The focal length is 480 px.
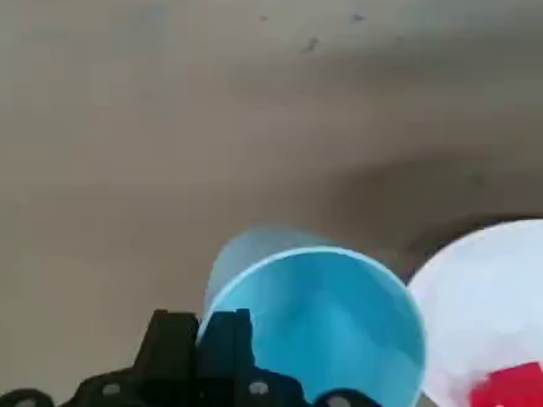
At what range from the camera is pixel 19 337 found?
0.50 meters

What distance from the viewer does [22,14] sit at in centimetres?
35.4

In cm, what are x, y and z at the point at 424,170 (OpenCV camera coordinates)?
(10.6, -2.3, 34.1)

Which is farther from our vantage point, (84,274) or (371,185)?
(84,274)

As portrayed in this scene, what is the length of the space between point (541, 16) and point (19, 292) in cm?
50.0

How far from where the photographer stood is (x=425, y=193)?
1.140ft

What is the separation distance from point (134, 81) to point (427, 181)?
22.9 centimetres

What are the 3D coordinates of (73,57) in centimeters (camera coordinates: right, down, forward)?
(-15.7, -11.6, 36.0)

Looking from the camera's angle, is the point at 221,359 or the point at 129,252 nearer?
the point at 221,359

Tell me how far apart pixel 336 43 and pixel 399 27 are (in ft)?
0.13

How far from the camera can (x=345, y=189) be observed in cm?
35.8

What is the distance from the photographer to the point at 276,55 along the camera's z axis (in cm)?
33.0

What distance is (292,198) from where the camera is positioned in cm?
36.9

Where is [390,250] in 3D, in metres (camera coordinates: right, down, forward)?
(0.089, 0.035, 0.370)

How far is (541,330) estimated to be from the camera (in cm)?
36.5

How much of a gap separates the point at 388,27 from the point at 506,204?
146 mm

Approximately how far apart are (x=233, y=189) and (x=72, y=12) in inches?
7.27

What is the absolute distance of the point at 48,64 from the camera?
1.203ft

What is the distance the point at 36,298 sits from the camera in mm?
470

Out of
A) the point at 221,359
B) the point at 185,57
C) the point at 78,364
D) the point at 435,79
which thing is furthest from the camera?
the point at 78,364

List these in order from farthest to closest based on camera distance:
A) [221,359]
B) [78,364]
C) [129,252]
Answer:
[78,364], [129,252], [221,359]

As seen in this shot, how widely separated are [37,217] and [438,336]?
36.2cm

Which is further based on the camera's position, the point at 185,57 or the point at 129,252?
the point at 129,252
